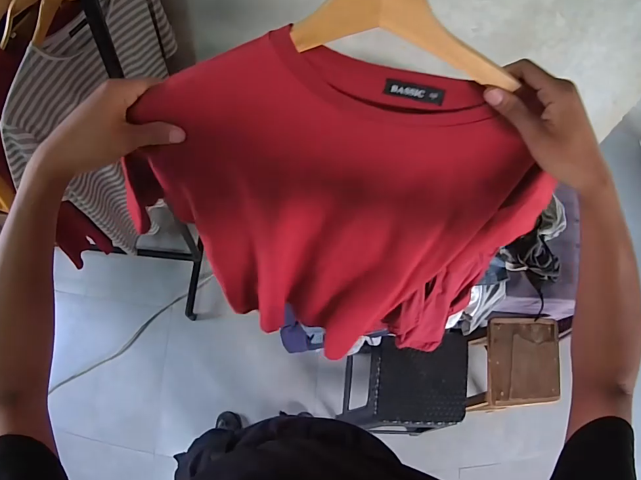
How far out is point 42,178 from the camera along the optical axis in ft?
0.896

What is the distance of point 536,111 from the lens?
293mm

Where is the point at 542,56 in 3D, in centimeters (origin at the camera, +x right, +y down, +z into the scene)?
(58.7, -47.8, 86.3)

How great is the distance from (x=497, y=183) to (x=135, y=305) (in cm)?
146.6

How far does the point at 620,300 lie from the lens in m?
0.304

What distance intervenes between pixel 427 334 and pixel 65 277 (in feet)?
4.745

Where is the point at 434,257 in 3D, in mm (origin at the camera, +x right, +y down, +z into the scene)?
(155, 24, 534)

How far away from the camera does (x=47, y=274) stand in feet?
0.977

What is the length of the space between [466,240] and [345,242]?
159 mm

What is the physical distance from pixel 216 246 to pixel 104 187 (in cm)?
49.6

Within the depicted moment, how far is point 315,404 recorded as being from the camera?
1410 millimetres

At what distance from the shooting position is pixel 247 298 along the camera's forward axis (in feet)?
2.461

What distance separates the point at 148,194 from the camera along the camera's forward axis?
488 millimetres

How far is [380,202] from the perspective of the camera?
45.5 cm

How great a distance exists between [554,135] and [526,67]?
6.1 centimetres

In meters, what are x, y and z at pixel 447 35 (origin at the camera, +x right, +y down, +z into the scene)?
(0.095, -0.150, 0.261)

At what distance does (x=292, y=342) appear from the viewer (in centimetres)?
97.4

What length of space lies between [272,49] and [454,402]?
105.4cm
